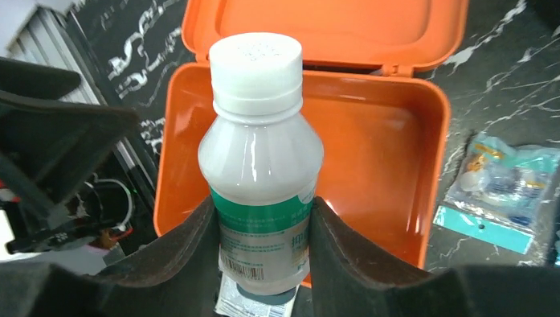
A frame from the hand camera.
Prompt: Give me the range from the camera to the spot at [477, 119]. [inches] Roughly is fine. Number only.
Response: 13

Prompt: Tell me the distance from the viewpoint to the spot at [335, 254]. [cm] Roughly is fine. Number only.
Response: 8

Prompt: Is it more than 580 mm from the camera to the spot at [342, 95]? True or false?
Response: False.

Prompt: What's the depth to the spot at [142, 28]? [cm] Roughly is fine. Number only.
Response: 45

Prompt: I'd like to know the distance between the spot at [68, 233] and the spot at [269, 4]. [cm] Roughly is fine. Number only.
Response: 30

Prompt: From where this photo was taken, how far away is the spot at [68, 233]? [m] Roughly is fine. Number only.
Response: 0.35

